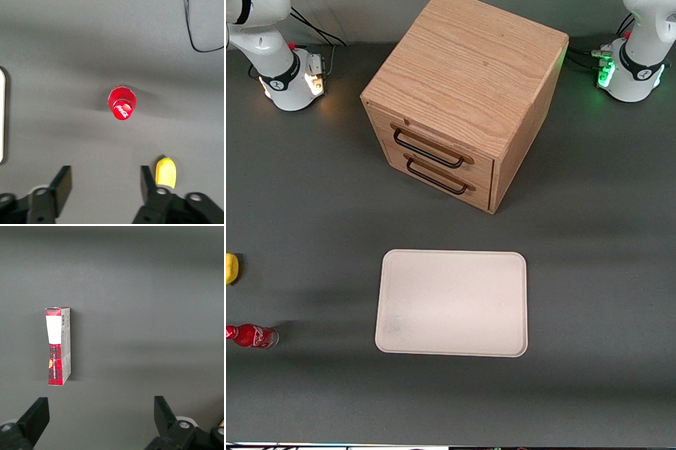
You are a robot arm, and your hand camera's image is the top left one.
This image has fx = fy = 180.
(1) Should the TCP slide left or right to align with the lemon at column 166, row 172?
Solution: It's right for the lemon at column 166, row 172.
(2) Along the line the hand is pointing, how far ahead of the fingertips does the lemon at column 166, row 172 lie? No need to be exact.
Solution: Roughly 25 centimeters.
